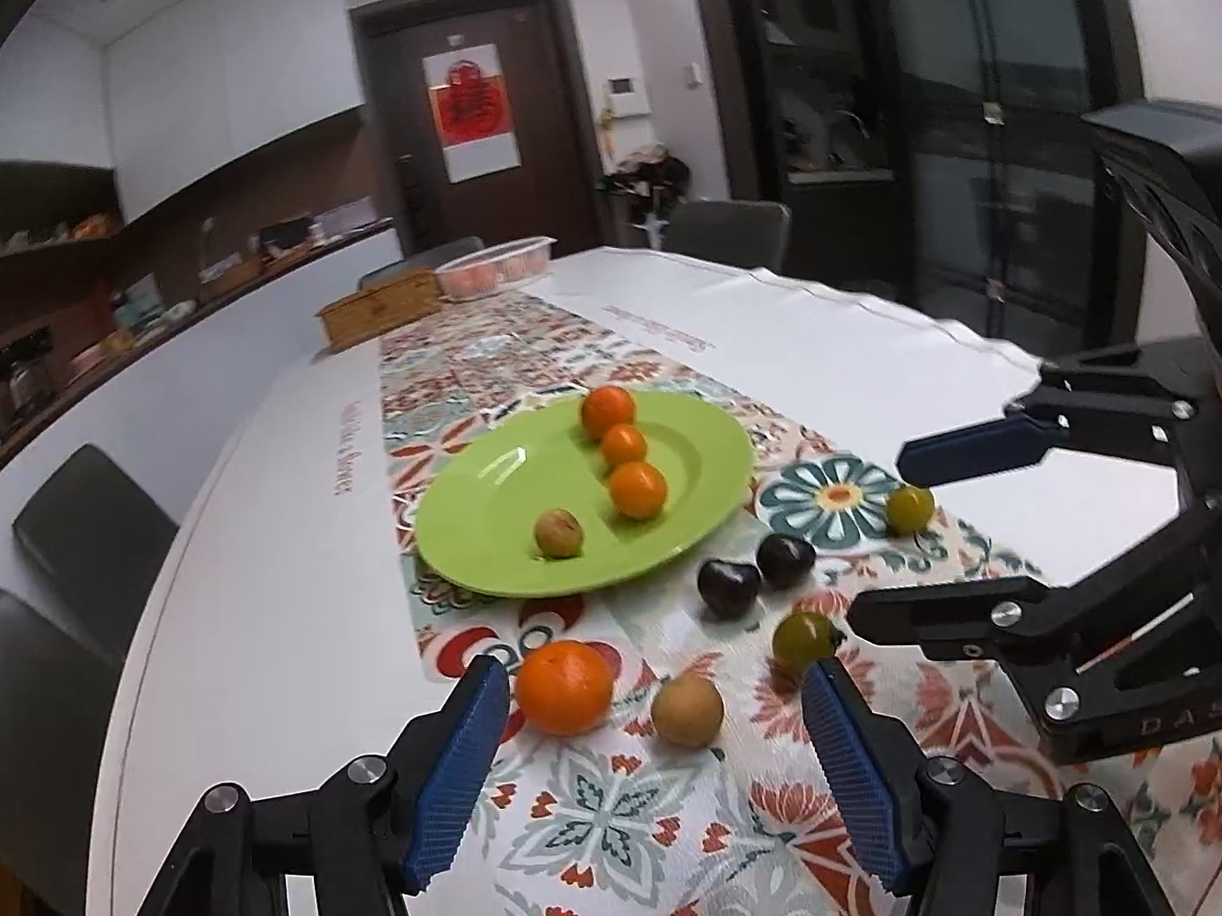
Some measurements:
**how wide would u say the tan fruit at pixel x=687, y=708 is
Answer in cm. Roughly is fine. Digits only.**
3

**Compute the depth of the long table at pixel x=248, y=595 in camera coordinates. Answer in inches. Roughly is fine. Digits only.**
13

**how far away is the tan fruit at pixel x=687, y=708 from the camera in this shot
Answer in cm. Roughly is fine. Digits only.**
19

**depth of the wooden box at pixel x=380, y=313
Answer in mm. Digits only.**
941

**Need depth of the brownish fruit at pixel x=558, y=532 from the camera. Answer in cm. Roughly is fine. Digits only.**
28

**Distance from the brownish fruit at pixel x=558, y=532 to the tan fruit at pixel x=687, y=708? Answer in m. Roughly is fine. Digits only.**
0.13

